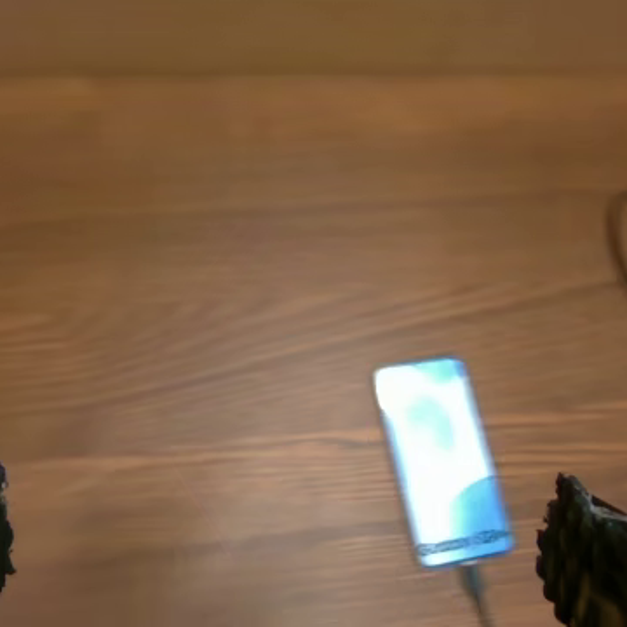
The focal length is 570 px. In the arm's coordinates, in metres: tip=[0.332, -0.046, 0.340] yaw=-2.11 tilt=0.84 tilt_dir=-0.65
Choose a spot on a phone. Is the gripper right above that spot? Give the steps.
Phone: pixel (443, 460)
Going straight down, the gripper lands at: (220, 534)
Error right in the picture: about 0.176 m
Error up in the picture: about 0.057 m
Picture right, in the arm's axes = (cos(yaw), sin(yaw)) = (cos(-2.11), sin(-2.11)) = (-0.513, -0.858)
Picture up, in the arm's axes = (-sin(yaw), cos(yaw)) = (0.858, -0.513)
Move = error right * picture right + error up * picture up = 0.176 * (-0.513, -0.858) + 0.057 * (0.858, -0.513) = (-0.041, -0.180) m
New position = tip + move = (0.332, -0.046) + (-0.041, -0.180) = (0.291, -0.226) m
Length of the move = sqrt((-0.041)^2 + (-0.180)^2) = 0.185 m
Lined up (within 0.02 m)? 0.185 >= 0.02, so no
